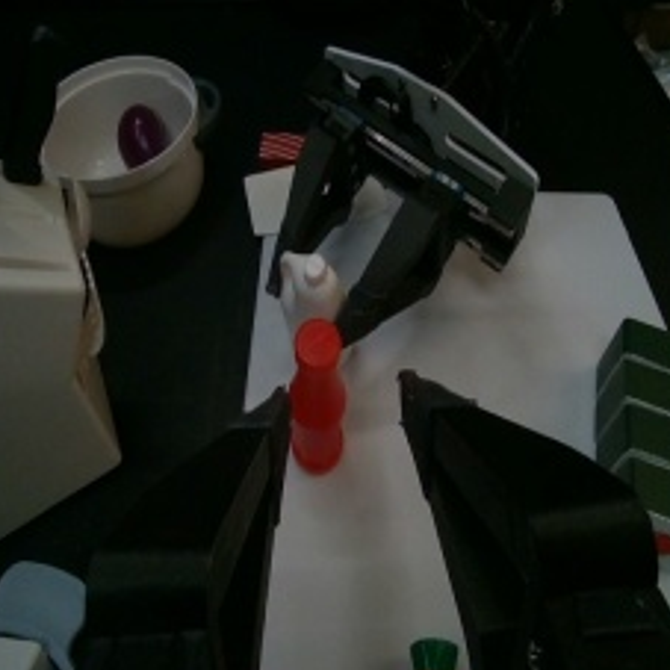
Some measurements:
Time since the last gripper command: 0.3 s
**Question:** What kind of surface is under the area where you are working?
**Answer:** A white board on a dark surface

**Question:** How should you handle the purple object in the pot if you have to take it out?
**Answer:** Reach in from above through the open top and grip it gently, without knocking the pot's rim.

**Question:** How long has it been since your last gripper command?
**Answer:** It has been 0.3 s since my last gripper command.

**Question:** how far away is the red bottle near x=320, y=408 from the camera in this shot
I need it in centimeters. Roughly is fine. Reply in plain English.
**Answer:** The distance between the camera and the red bottle near x=320, y=408 comes out to 21 cm.

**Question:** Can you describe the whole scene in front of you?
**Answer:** Two dark gripper fingers reach in from the bottom of the view toward a red bottle-shaped object, while another gripper is at a white bottle-shaped object just behind it. Around them are a pale pot with a purple item inside, a large cream-coloured object on the left, and a row of dark green blocks on the right. The lighting is dim.

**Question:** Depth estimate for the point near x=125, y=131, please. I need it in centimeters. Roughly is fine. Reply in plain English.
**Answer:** The photo places the point near x=125, y=131 at a depth of 34 cm.

